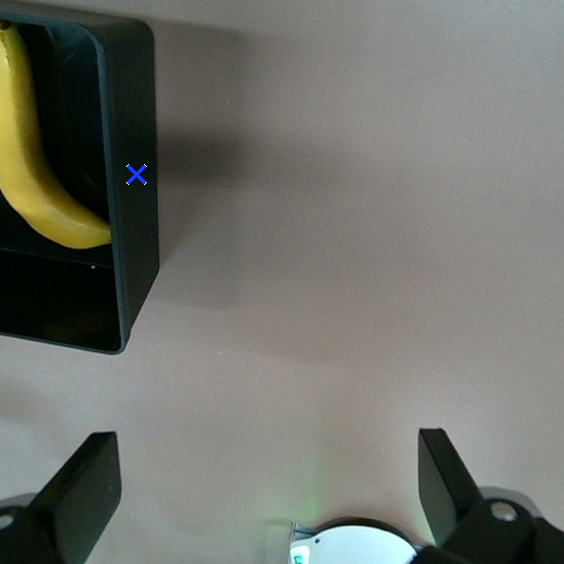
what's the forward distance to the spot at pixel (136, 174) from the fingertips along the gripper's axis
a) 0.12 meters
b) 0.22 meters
b)
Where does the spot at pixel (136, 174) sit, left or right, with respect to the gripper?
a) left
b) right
a)
